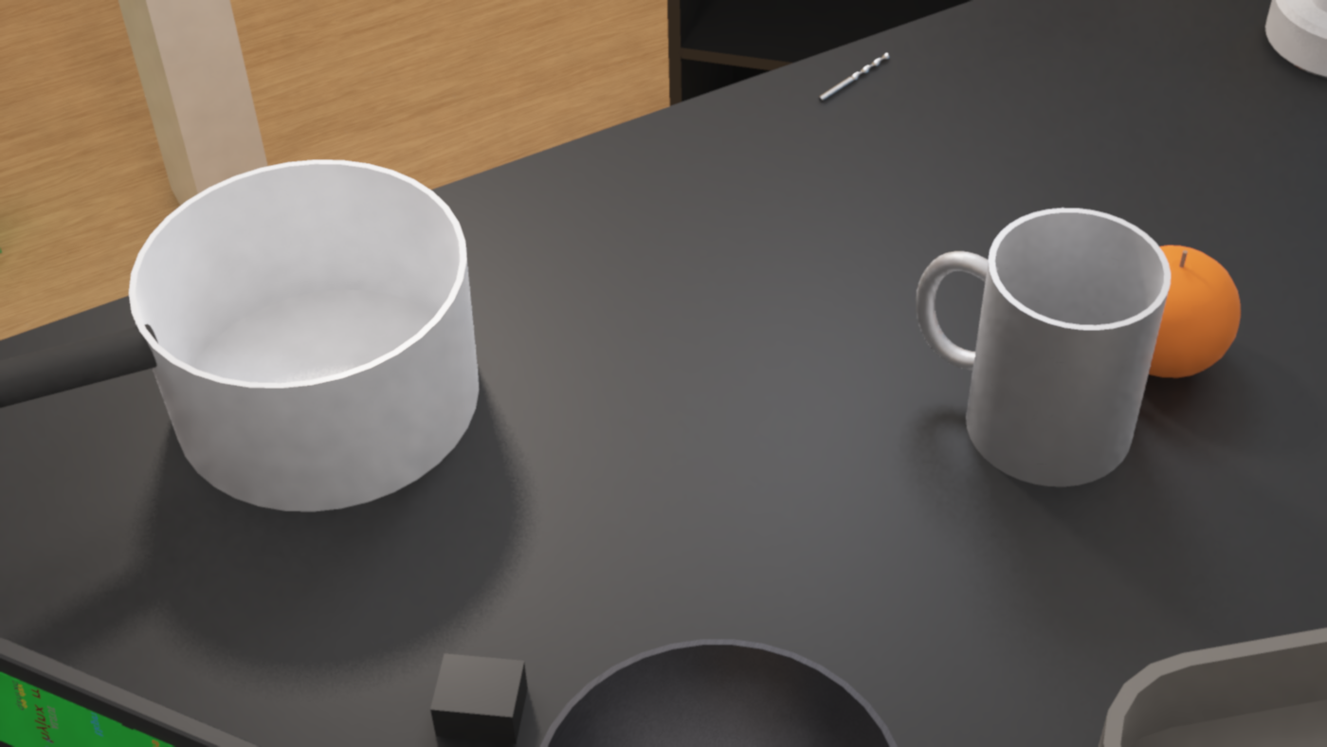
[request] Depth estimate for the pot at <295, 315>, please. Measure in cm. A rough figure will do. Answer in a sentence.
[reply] The estimated depth of the pot at <295, 315> from the camera is 103 cm.
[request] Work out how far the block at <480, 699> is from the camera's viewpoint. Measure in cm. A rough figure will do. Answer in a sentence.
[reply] The range from the camera to the block at <480, 699> is 83 cm.
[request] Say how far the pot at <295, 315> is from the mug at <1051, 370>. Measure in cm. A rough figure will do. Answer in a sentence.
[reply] Measured point to point, the pot at <295, 315> and the mug at <1051, 370> are 43 cm apart.
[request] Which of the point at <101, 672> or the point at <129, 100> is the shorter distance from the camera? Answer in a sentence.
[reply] Looking at the point at <101, 672> and the point at <129, 100>, what sits nearer the lens is the point at <101, 672>.
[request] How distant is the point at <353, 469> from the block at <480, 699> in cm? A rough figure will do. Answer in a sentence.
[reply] As the crow flies, the block at <480, 699> to the point at <353, 469> is 15 cm.
